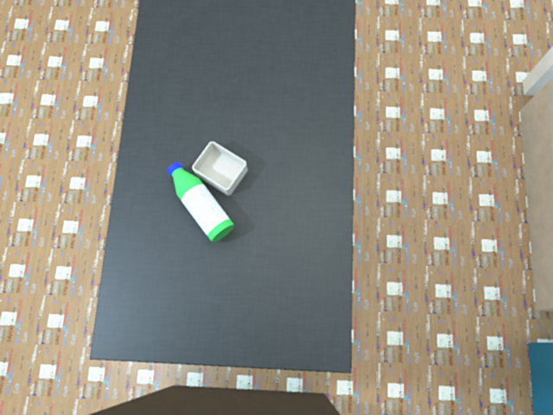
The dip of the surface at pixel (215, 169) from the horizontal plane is 0°.
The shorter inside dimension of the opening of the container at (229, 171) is 70 mm.
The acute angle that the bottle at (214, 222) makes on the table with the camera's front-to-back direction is 33°.
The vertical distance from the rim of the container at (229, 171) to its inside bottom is 39 mm.
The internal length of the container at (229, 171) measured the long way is 88 mm.
